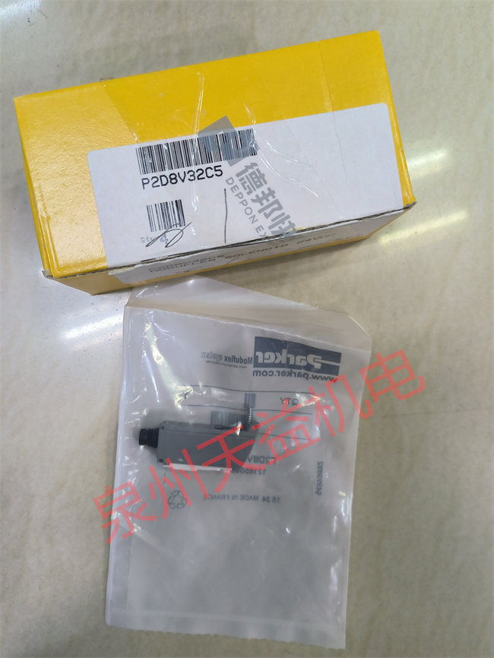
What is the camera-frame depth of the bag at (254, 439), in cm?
21.0
